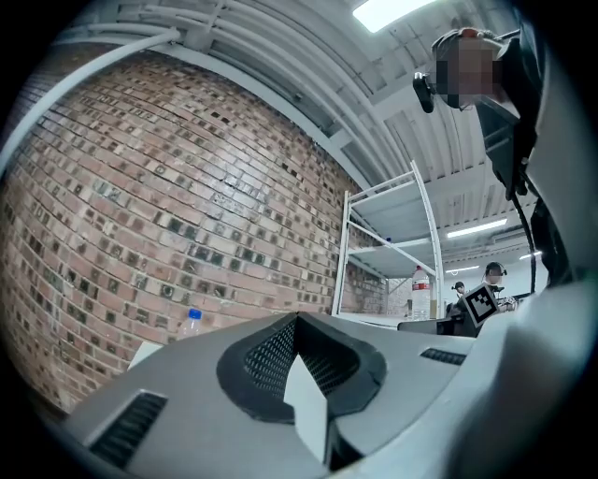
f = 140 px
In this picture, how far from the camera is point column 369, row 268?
122.8 cm, roughly.
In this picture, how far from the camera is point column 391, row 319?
66.4 cm, roughly.
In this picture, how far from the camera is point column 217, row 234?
55.5 cm, roughly.
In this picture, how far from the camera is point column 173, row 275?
41.6 cm, roughly.
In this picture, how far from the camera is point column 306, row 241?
86.1 cm, roughly.
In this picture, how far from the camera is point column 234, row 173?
64.9 cm, roughly.
